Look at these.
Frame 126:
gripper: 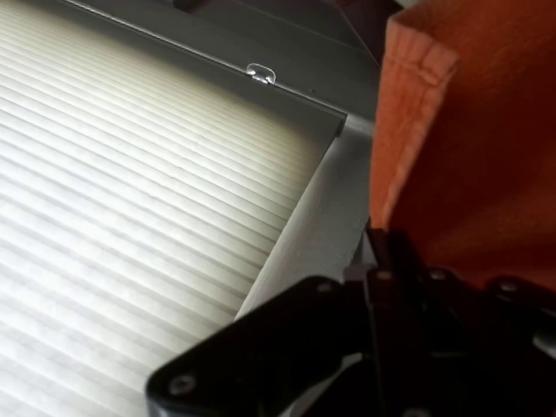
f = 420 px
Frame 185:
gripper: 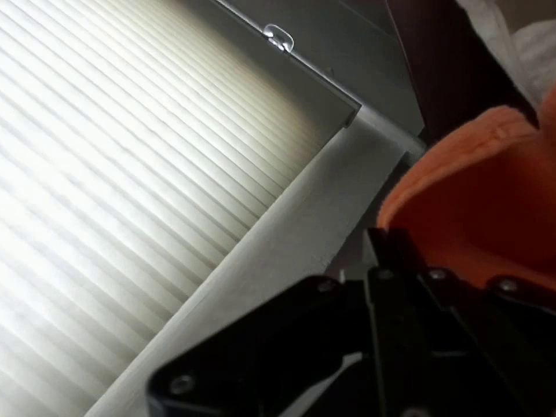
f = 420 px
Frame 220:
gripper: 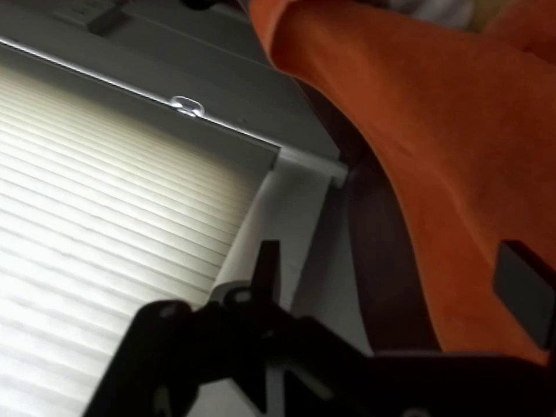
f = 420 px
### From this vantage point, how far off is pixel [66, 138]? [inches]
22.1

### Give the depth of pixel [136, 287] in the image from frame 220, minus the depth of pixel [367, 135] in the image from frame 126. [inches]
-8.4

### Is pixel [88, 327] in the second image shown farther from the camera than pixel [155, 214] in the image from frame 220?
no

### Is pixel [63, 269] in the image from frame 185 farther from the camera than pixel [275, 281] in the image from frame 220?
yes

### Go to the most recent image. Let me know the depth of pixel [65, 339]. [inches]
16.2

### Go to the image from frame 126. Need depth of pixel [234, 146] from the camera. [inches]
23.3

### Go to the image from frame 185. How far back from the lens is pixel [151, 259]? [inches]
16.4

